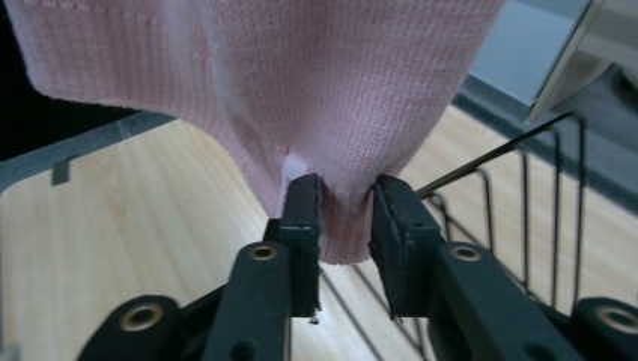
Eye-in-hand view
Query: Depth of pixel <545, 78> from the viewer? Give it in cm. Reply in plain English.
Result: Depth: 121.0 cm.
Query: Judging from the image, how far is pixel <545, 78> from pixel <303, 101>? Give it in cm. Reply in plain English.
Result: Looks like 143.0 cm.
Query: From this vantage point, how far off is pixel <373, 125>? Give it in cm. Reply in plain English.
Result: 10.8 cm or so.
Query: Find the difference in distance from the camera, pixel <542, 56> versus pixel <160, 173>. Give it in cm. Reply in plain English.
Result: The gap is 74.8 cm.
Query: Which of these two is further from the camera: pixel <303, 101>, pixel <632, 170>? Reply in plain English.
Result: The farther one is pixel <632, 170>.
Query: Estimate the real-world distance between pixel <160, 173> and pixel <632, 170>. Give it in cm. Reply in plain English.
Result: That's roughly 148.8 cm.
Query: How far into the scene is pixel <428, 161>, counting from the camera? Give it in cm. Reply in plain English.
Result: About 42.7 cm from the camera.
